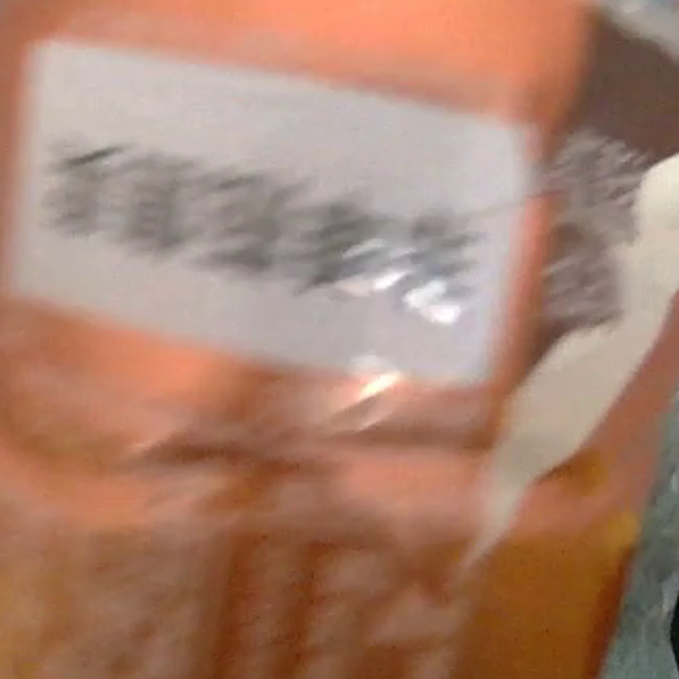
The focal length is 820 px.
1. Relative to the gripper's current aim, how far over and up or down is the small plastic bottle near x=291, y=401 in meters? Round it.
left by 0.00 metres and up by 0.03 metres
